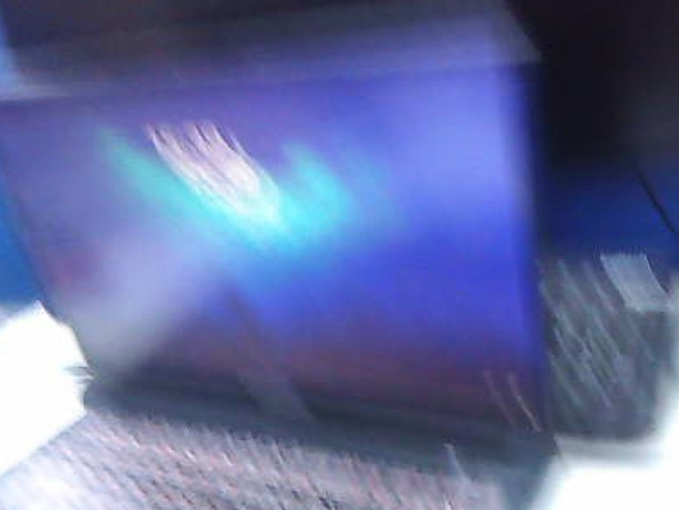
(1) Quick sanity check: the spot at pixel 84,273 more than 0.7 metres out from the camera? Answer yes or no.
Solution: no
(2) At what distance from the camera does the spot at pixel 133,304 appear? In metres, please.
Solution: about 0.506 metres
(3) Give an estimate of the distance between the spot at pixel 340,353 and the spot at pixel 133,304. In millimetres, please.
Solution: about 153 millimetres
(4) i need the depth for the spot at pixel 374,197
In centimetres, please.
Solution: about 37.4 centimetres
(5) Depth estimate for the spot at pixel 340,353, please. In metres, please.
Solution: about 0.436 metres
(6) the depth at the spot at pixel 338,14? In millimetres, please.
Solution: about 498 millimetres
